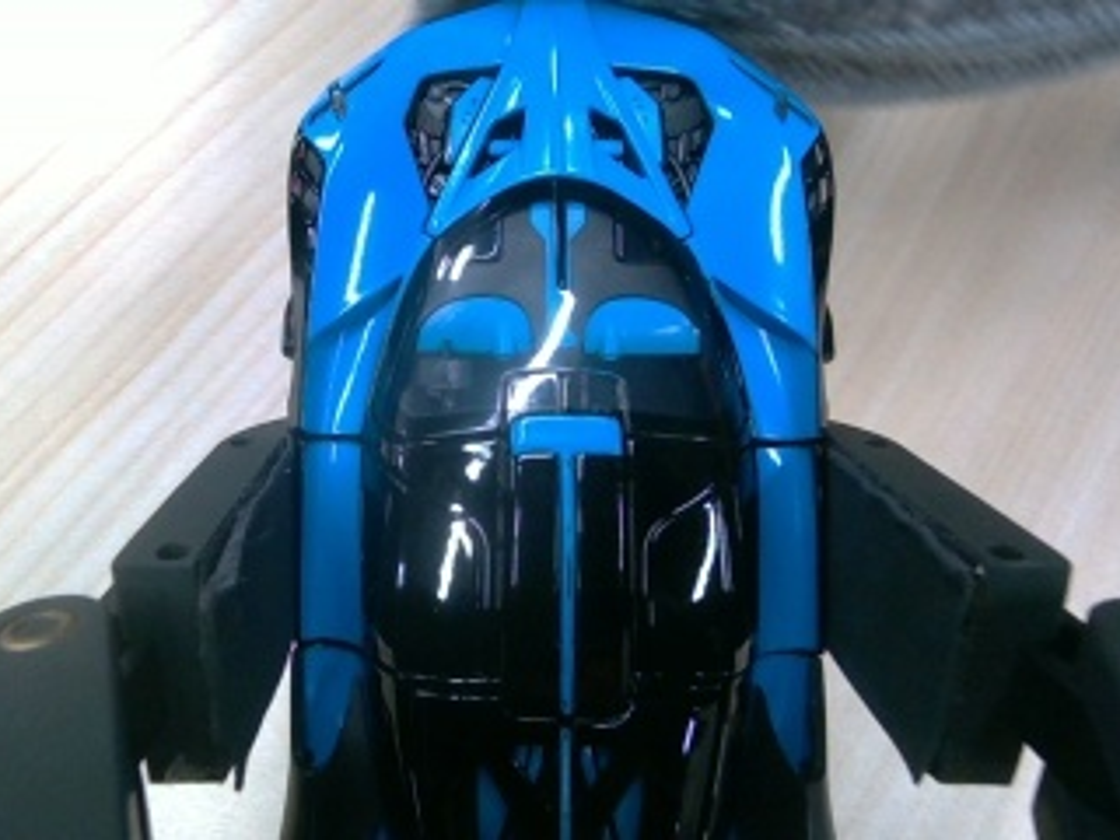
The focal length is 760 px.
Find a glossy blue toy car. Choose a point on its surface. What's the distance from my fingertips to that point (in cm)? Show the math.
Where the fingertips would meet: pixel (538, 470), depth ≈ 11.4 cm
Glossy blue toy car: pixel (561, 183), depth ≈ 8.5 cm
Forward = object depth − fingertip depth = 8.5 − 11.4 = -2.9 cm
Right of the fingertips ≈ 0.0 cm
Down from the fingertips ≈ -3.4 cm
Total distance = √(forward² + right² + down²) = √((-2.9)² + 0.0² + (-3.4)²) = 4.5 cm
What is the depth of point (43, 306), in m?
0.165
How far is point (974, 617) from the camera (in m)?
0.061
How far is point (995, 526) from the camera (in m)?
0.066
